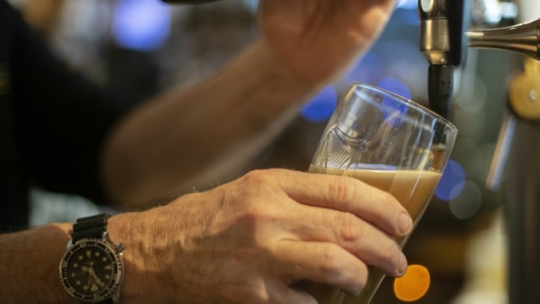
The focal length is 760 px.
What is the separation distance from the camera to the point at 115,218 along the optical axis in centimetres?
70

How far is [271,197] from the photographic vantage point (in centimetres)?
57

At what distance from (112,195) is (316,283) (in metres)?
0.96

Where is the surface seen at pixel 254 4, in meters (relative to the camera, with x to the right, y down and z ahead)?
(-0.08, -0.75, 3.86)

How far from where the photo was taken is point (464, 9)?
639mm

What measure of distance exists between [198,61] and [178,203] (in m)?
3.17

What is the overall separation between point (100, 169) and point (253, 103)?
377 mm

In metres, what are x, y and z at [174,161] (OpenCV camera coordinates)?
(-0.18, 0.02, 1.41)

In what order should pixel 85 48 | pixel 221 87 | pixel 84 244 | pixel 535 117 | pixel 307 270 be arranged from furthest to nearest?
pixel 85 48 → pixel 221 87 → pixel 535 117 → pixel 84 244 → pixel 307 270

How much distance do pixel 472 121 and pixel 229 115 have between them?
3.16 meters

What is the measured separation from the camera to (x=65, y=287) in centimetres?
69

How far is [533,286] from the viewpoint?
0.86 meters

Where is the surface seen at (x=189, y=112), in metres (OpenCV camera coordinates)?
(-0.14, -0.07, 1.36)

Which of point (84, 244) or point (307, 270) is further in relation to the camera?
point (84, 244)

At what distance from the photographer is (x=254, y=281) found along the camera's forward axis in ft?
1.88

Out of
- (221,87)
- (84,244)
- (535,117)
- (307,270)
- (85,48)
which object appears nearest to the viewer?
(307,270)

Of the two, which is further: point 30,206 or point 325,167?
point 30,206

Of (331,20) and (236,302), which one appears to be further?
(331,20)

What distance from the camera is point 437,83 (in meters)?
0.61

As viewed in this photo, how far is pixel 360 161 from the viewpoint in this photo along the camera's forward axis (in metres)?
0.59

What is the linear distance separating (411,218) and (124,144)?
2.97 ft

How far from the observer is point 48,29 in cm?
220

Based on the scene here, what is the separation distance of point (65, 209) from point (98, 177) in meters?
0.74
